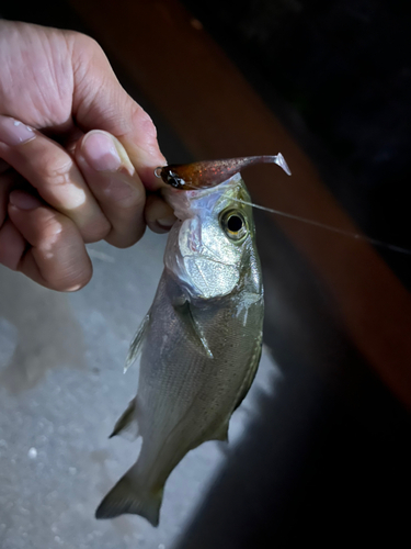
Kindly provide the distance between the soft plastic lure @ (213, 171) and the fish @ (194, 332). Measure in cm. 9.4 cm
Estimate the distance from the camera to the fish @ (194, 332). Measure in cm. 23.2 cm
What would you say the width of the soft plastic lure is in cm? 1.1 cm
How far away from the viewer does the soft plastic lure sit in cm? 17.9 cm
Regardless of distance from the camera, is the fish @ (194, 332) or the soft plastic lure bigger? The fish
